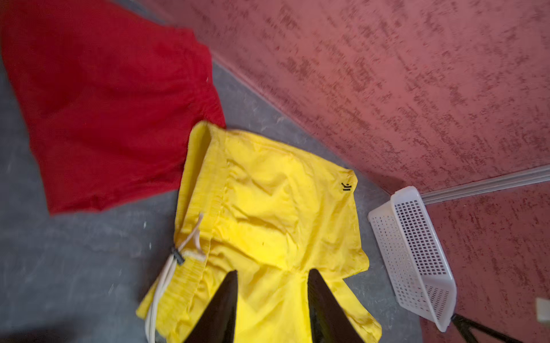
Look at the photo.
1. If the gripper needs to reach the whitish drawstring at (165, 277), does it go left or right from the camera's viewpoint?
Left.
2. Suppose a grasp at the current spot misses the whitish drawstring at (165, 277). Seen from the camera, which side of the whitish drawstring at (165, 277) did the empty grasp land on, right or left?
Right.
